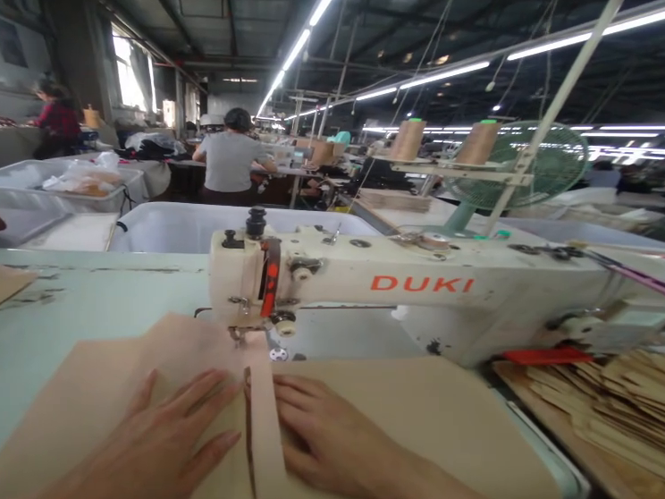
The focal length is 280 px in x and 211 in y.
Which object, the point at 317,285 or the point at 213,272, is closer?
the point at 213,272

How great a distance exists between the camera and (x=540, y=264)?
341mm

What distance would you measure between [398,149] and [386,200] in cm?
84.3

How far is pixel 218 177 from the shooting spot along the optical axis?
1.626 metres

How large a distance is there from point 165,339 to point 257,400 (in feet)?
0.521

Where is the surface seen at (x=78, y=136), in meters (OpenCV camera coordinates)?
(-3.042, -1.826, 2.731)

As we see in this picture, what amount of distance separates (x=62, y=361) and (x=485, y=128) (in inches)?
32.76

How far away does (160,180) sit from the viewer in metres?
1.569

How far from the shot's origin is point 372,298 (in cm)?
29.1

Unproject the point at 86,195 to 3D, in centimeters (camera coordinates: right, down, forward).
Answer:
(-109.4, -32.0, 102.8)

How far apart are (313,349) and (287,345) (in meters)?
0.037

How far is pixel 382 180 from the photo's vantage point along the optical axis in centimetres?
162.7

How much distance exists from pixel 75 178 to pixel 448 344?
5.073 feet

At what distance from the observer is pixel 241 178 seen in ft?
5.513

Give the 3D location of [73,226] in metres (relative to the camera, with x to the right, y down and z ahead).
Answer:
(-0.723, -0.085, 0.641)

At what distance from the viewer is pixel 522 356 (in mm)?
384

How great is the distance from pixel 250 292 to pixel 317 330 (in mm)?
216

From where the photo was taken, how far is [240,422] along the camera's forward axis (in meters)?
0.265

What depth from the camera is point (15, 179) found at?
1.171 metres
